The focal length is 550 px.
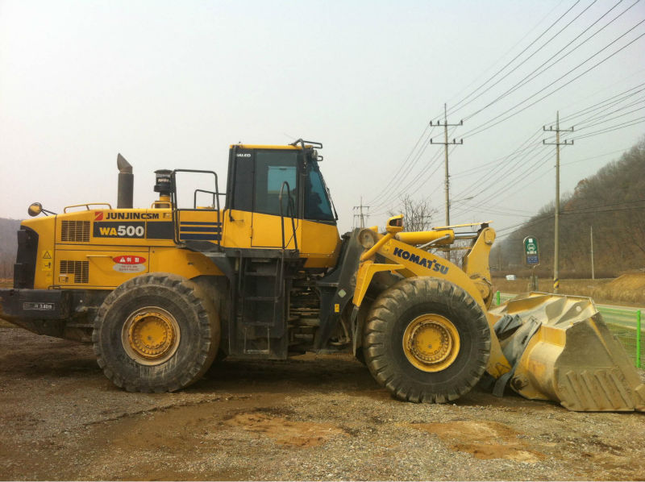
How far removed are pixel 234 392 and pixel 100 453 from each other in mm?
2538

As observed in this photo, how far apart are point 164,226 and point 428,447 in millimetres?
4673

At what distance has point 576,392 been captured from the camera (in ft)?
20.9

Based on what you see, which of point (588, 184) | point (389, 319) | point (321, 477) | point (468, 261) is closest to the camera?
point (321, 477)

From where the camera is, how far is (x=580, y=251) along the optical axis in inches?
2881

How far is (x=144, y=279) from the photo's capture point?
7.11 metres

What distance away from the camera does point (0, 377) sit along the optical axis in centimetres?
762

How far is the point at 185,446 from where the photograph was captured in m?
4.94

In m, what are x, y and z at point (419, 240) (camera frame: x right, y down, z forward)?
(1.40, -0.01, 7.88)

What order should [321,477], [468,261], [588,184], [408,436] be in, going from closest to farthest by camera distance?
[321,477] → [408,436] → [468,261] → [588,184]

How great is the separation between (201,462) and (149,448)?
64cm

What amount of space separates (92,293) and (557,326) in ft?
20.5

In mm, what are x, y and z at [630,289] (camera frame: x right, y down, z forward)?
(21148, 3345, 37406)

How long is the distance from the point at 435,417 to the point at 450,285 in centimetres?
169

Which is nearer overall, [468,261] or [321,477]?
[321,477]

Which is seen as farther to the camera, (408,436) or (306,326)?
(306,326)

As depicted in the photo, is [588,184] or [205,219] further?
[588,184]

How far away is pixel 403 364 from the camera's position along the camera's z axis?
22.1 feet

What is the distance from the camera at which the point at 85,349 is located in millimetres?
10172

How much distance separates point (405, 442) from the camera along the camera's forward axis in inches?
200

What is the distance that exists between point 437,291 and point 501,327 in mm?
1799

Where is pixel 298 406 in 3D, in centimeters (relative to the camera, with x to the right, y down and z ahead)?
(-28, 194, 637)

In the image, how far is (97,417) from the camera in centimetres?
573
